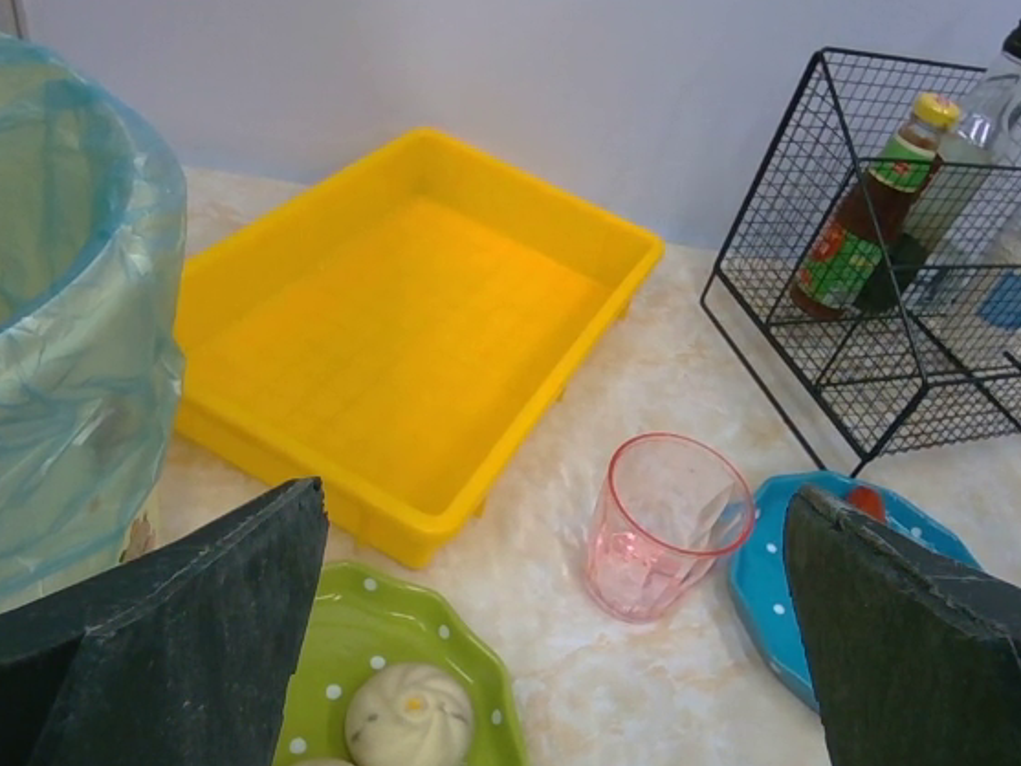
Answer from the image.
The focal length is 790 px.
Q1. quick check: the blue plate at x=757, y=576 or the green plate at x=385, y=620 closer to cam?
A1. The closer one is the green plate.

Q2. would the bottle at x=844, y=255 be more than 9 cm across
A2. no

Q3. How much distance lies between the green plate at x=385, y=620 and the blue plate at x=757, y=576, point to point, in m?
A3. Around 0.235 m.

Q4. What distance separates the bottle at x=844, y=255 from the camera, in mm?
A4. It's roughly 644 mm from the lens.

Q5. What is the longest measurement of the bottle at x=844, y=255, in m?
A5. Roughly 0.190 m.

